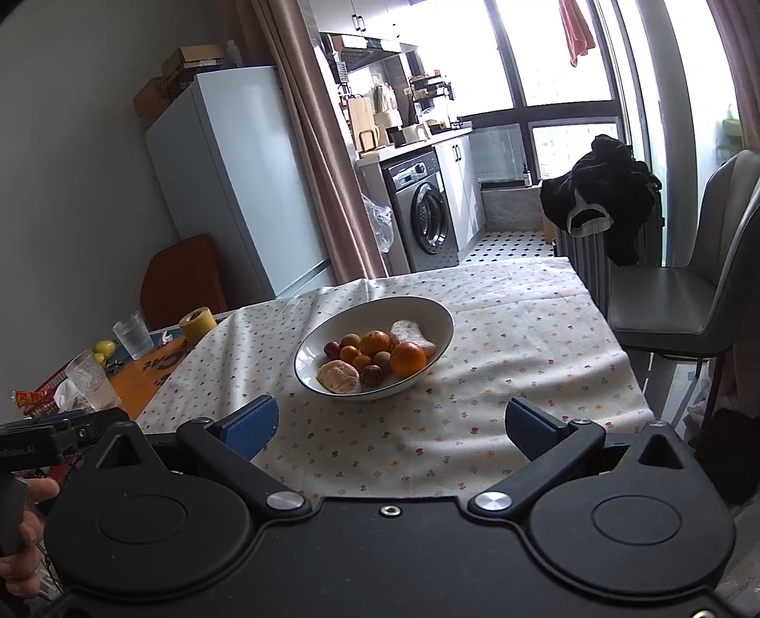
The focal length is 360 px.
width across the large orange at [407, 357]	1.6 in.
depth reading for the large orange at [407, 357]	15.3 in.
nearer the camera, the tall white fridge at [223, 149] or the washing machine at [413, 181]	The tall white fridge.
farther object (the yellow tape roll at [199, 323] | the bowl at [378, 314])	The yellow tape roll.
